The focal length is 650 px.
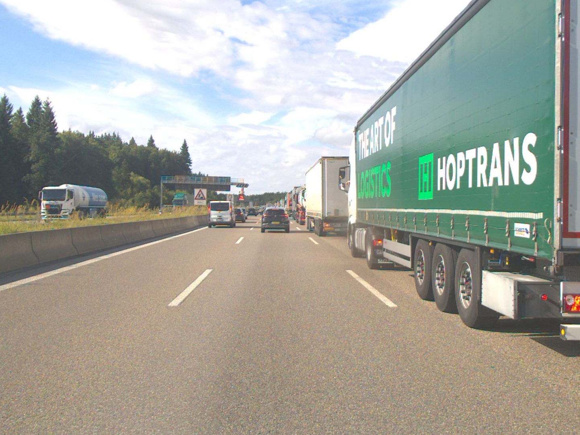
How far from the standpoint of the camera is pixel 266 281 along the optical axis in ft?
44.5

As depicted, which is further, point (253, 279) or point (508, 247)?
point (253, 279)

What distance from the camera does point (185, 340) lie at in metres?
7.66

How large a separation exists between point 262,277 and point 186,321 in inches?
225

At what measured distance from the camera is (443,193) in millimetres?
9462

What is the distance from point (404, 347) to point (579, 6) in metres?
3.76

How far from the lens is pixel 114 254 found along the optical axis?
69.9 ft

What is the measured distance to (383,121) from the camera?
48.3 ft

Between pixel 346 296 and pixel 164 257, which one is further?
pixel 164 257

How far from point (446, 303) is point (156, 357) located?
4.62m

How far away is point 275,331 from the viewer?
8.18 metres

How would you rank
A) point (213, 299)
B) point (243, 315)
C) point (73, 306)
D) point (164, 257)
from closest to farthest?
point (243, 315) < point (73, 306) < point (213, 299) < point (164, 257)

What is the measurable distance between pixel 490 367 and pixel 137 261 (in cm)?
1403

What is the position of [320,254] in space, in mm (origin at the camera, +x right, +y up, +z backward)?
(1005, -1186, -21624)

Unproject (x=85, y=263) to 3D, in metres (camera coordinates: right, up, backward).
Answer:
(-5.60, -1.21, -17.72)

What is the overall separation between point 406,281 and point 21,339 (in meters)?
8.47

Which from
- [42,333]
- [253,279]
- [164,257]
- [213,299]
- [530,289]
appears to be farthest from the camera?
[164,257]

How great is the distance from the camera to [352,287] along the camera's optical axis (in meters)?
12.7

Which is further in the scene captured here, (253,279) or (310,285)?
(253,279)

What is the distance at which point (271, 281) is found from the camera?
13.6 meters

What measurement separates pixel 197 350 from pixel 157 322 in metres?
1.87

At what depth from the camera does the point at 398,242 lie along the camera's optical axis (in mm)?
15280

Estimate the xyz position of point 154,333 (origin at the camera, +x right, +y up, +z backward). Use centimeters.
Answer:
(-168, -137, -803)
